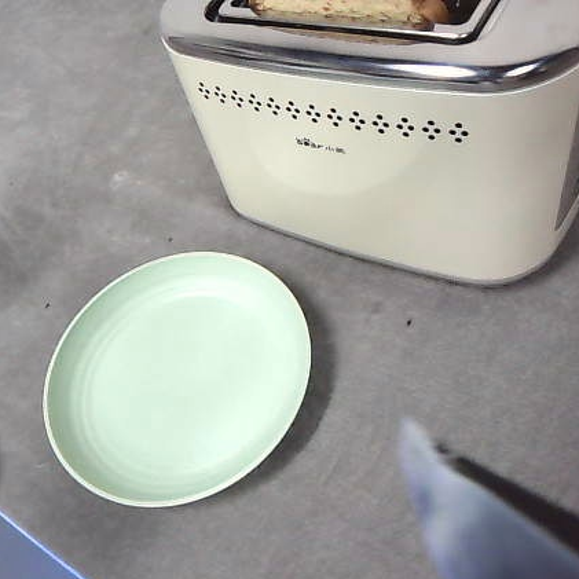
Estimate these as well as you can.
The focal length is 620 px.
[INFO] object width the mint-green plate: 19.7cm.
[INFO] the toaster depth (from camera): 32.7cm.
